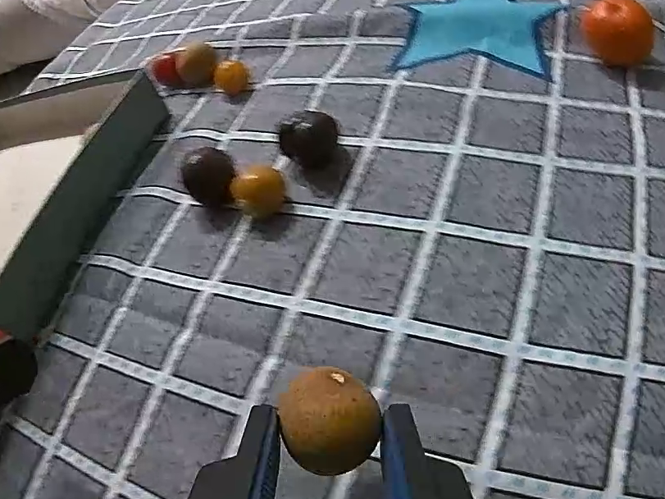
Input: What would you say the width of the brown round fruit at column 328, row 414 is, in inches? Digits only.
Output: 1.0
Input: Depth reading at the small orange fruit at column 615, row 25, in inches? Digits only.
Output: 7.4
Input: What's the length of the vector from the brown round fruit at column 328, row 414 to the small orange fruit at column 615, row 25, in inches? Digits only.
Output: 8.8
